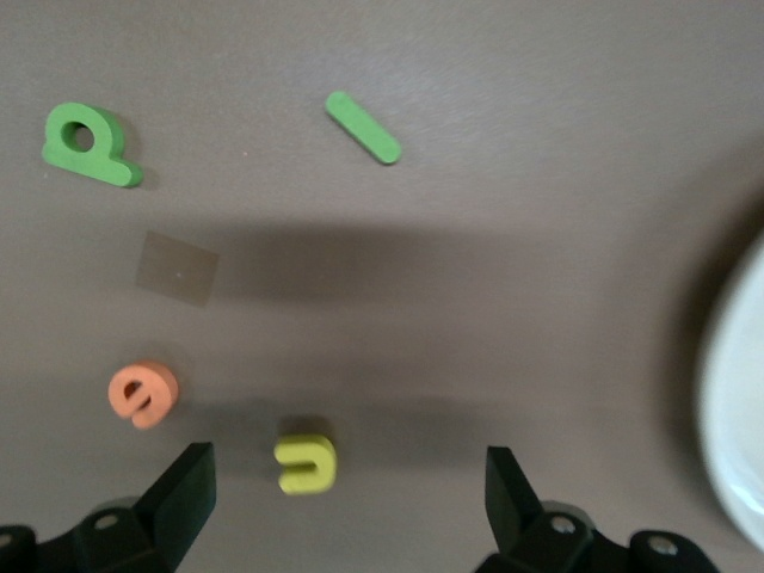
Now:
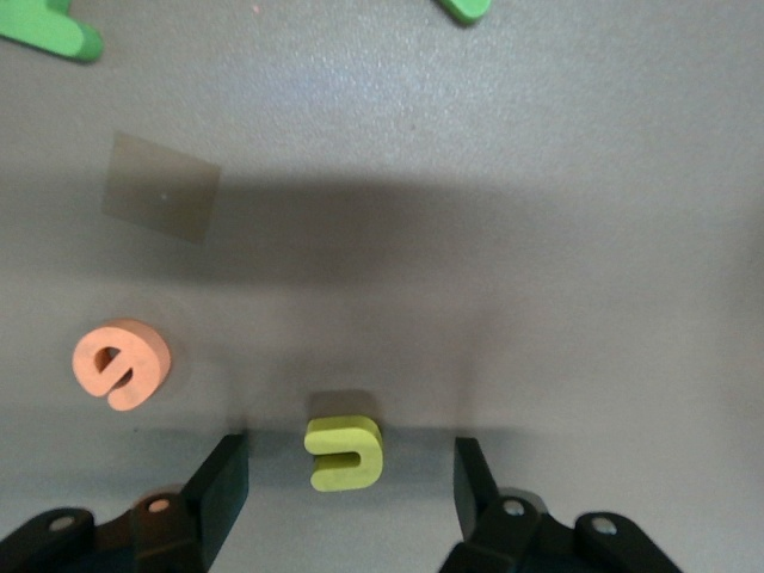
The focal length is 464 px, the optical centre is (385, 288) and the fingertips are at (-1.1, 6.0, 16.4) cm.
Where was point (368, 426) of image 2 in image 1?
[324, 443]
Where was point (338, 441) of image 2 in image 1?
[300, 453]
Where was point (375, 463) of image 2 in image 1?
[329, 471]
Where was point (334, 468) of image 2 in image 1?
[297, 474]
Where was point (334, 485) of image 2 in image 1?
[298, 487]
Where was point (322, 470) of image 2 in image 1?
[288, 476]
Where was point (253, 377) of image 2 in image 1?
[240, 402]
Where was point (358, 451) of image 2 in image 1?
[316, 462]
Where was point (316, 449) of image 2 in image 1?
[283, 459]
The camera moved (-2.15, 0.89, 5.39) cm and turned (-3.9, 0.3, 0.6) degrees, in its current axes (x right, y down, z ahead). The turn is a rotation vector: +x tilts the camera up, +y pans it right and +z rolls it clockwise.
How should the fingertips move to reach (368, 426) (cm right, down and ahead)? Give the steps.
Same point in image 1: (324, 443)
Lens distortion: small
Without the rotation = (324, 443) rotated by (3.9, -0.3, -0.6) degrees = (324, 409)
Disparity in x = 324 − 368 = -44 px
Pixels from centre = 324 − 385 = -61 px
Depth = (focal length × move right − pixels from centre × move ahead) ÷ disparity = (464 × (-2.15) − (-61) × 5.39) ÷ (-44) = (-997.6 − (-328.79)) ÷ (-44) = -668.81 ÷ (-44) = 15.2 cm
Right of the camera = (x − centre x) × depth ÷ focal length = (368 − 385) × 15.2 ÷ 464 = -0.6 cm
Down from the camera = (y − centre y) × depth ÷ focal length = (426 − 288) × 15.2 ÷ 464 = 4.5 cm
From the fingertips = (right, down, depth) − fingertips = (-0.6, 4.5, 15.2) − (-1.1, 6.0, 16.4) = (0.5, -1.5, -1.2) cm
Would closing now pinch that exact spot? maybe
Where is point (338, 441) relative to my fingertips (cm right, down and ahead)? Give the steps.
Same point in image 1: (300, 453)
Lens distortion: small
Without the rotation = (300, 453) rotated by (3.9, -0.3, -0.6) degrees = (301, 419)
Disparity in x = 301 − 338 = -37 px
Pixels from centre = 301 − 385 = -84 px
Depth = (focal length × move right − pixels from centre × move ahead) ÷ disparity = (464 × (-2.15) − (-84) × 5.39) ÷ (-37) = (-997.6 − (-452.76)) ÷ (-37) = -544.84 ÷ (-37) = 14.7 cm
Right of the camera = (x − centre x) × depth ÷ focal length = (338 − 385) × 14.7 ÷ 464 = -1.5 cm
Down from the camera = (y − centre y) × depth ÷ focal length = (441 − 288) × 14.7 ÷ 464 = 4.8 cm
From the fingertips = (right, down, depth) − fingertips = (-1.5, 4.8, 14.7) − (-1.1, 6.0, 16.4) = (-0.4, -1.2, -1.7) cm
Would closing now pinch that exact spot? maybe
